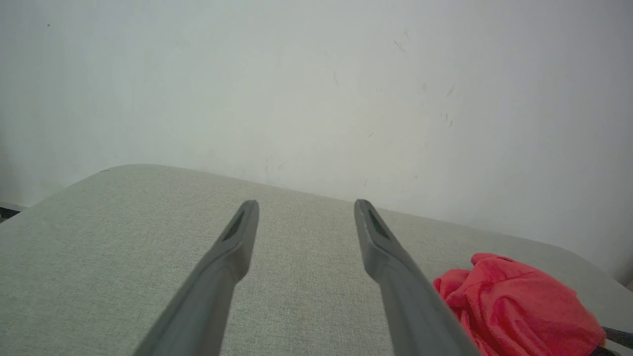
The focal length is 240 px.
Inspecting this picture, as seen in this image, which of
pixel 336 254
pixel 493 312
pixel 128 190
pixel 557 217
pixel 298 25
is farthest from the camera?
pixel 557 217

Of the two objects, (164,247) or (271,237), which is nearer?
(164,247)

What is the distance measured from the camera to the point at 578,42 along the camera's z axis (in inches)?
20.18

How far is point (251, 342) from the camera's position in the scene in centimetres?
20.3

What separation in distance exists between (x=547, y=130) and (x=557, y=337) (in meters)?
0.594

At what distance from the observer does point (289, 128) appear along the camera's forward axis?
59.6 cm

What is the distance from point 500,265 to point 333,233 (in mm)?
204

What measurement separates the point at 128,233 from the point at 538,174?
903 millimetres

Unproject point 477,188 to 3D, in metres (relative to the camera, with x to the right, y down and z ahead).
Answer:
(0.445, 0.046, 0.657)

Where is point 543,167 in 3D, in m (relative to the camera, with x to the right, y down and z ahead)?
(0.615, -0.012, 0.631)

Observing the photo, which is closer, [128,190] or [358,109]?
[128,190]

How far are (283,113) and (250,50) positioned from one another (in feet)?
0.495

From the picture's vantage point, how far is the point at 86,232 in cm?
27.7

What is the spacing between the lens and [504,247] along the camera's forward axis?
45.6 cm

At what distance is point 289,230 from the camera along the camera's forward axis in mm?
348

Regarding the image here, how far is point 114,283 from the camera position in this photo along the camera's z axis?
0.225 meters

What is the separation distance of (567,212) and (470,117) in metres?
0.464

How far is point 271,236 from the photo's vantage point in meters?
0.327

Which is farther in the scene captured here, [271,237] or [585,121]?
[585,121]

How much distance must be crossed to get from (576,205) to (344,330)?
0.871 meters

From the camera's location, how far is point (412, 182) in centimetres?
65.1

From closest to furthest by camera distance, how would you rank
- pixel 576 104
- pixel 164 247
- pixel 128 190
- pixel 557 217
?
pixel 164 247 → pixel 128 190 → pixel 576 104 → pixel 557 217

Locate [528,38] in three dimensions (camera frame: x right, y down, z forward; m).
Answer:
(0.474, -0.295, 0.513)
